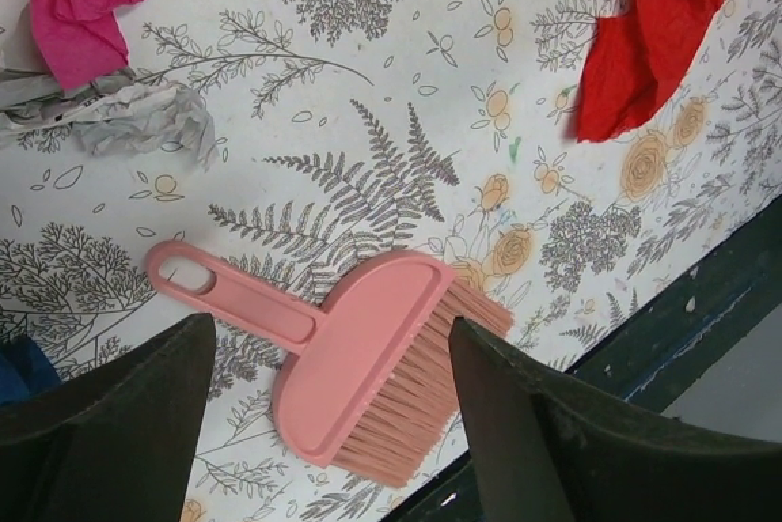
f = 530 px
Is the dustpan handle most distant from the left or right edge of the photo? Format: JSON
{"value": "right"}

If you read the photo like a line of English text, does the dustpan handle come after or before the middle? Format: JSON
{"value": "before"}

